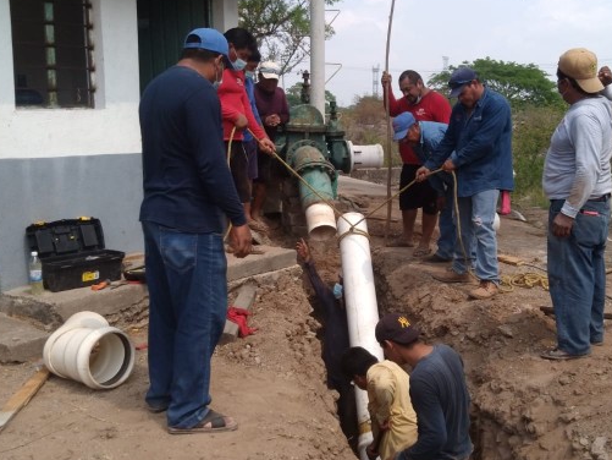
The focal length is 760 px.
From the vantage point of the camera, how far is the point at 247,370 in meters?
5.21

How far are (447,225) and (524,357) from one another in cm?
206

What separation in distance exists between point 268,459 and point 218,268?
100 cm

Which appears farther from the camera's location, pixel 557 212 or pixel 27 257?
pixel 27 257

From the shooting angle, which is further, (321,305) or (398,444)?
(321,305)

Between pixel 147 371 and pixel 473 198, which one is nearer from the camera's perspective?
pixel 147 371

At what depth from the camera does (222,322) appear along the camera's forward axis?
413 centimetres

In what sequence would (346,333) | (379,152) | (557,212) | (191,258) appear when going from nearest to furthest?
1. (191,258)
2. (557,212)
3. (346,333)
4. (379,152)

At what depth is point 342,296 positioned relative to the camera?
7181mm

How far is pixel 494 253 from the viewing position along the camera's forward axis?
20.3 ft

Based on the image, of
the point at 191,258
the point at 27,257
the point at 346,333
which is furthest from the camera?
the point at 346,333

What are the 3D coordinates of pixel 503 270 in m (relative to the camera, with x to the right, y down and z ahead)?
(1.93, 0.40, 7.33)

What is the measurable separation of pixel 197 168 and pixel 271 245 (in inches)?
163

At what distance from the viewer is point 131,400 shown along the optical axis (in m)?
4.54

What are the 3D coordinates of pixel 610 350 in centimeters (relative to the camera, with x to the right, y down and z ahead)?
(203, 81, 500)

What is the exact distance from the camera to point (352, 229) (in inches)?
275

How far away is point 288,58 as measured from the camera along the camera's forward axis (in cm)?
1622

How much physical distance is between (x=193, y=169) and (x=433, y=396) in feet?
6.27

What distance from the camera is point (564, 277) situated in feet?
15.5

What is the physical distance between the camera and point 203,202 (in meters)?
3.98

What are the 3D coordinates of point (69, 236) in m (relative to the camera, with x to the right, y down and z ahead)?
(-1.80, 0.05, 5.95)

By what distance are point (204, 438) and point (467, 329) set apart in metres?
2.56

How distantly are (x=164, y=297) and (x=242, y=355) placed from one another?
138 cm
